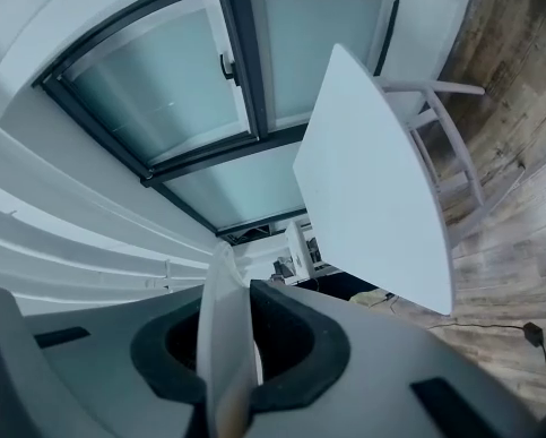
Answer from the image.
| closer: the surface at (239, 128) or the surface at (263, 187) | The surface at (239, 128). |
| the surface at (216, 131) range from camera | 88.3 cm. |
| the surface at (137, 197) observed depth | 87.1 cm. |
